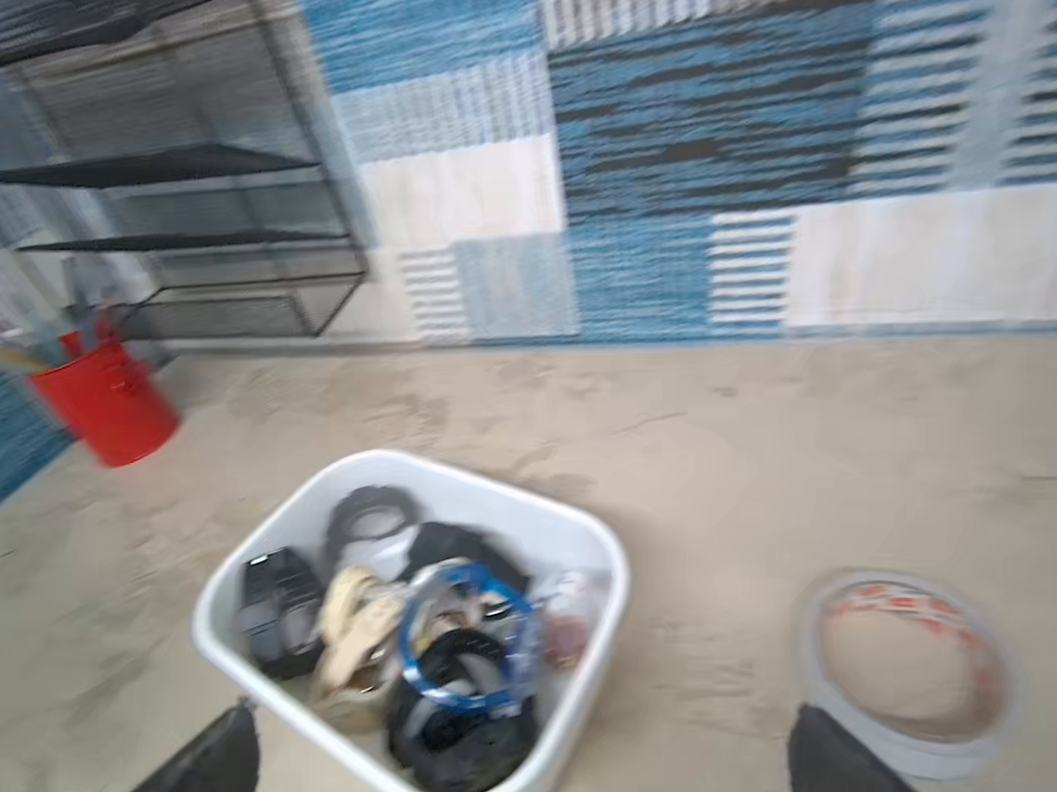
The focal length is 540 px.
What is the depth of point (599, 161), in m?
0.51
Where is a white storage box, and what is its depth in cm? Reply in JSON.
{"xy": [552, 538], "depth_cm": 34.9}
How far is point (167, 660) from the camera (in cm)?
39.3
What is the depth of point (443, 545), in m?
0.35
